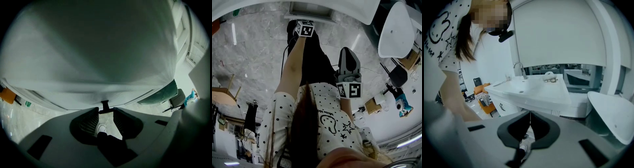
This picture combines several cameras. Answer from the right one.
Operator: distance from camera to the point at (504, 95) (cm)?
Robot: 37.3
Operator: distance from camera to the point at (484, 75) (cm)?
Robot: 175.2
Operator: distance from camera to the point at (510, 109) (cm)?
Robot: 50.2
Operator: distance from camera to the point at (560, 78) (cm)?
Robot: 50.3
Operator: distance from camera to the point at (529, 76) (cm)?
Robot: 76.9
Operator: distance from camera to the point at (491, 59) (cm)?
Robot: 114.3
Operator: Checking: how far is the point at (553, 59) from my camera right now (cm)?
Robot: 68.5
